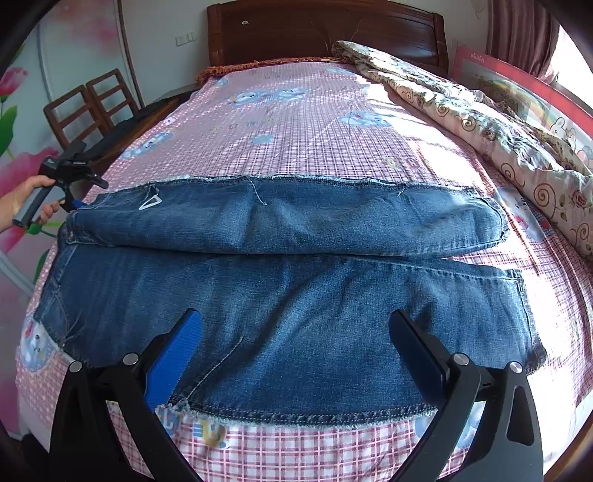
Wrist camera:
Point (x=290, y=327) or point (x=293, y=75): which one is nearer the camera?
point (x=290, y=327)

Tell me if point (x=190, y=86) is beyond 0.84 m from the camera.
yep

From the viewpoint of this shot, is point (x=365, y=261) under 0.1 m away?
nope

I want to know how far point (x=228, y=143) is from the camera. In m, please. A rough figure will do.
0.44

closer one? point (x=350, y=71) / point (x=151, y=299)
point (x=151, y=299)

Any idea how far point (x=290, y=327) is from point (x=365, y=261) (m)? A rough figure will do.
0.10

